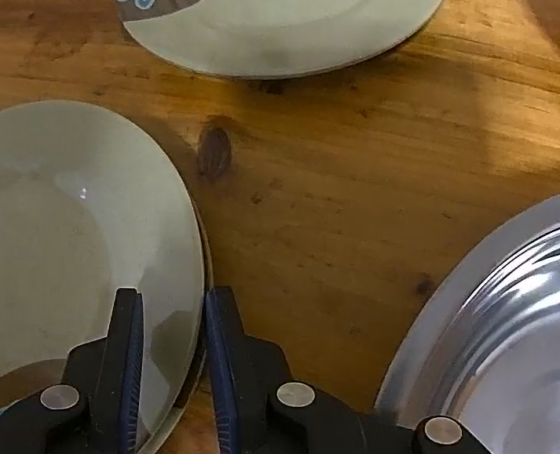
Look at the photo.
Query: Order the spot at pixel column 522, row 254 and the spot at pixel column 375, row 228 by distance to the camera: which is closest?
Result: The spot at pixel column 522, row 254
Query: please estimate depth for the spot at pixel column 34, row 16
Report lengths in cm. A rough figure will do.
Result: 22 centimetres
Query: Can you tell how far the spot at pixel column 441, row 127 is from the camera? Report lengths in cm. A rough figure will do.
Result: 16 centimetres
Query: Looking at this photo, what's the depth of the spot at pixel column 534, row 325? Report lengths in cm. A rough figure will do.
Result: 13 centimetres
Query: How far does the spot at pixel column 483, row 144 lie from the point of view of this shot? Report lengths in cm. A rough figure will do.
Result: 16 centimetres
Query: What distance separates the spot at pixel column 332, row 108 from the camera? Report lengths in cm. A rough figure will do.
Result: 17 centimetres
